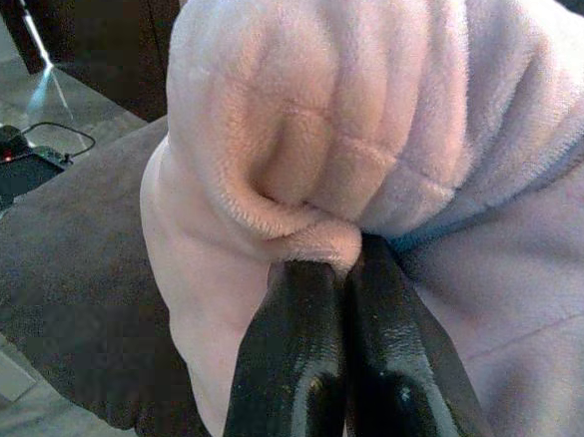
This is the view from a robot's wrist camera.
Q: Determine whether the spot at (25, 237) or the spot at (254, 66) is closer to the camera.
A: the spot at (254, 66)
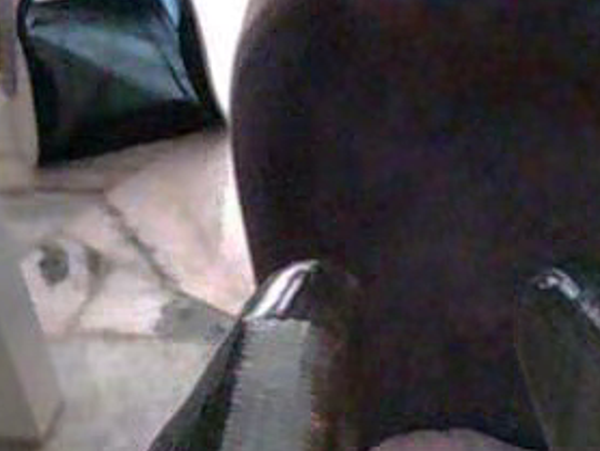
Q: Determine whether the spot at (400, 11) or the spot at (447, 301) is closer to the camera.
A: the spot at (400, 11)
